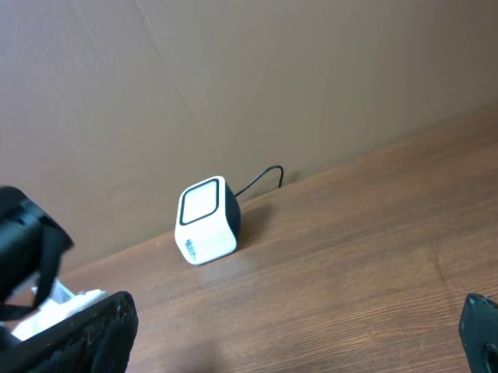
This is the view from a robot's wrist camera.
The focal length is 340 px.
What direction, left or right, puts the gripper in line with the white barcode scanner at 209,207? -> Left.
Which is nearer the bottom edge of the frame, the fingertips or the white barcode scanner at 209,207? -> The fingertips.
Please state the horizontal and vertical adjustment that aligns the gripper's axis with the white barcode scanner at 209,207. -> Left 0.142 m, down 0.177 m.
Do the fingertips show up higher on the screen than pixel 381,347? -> Yes.
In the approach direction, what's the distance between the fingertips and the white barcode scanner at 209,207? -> 0.388 m.
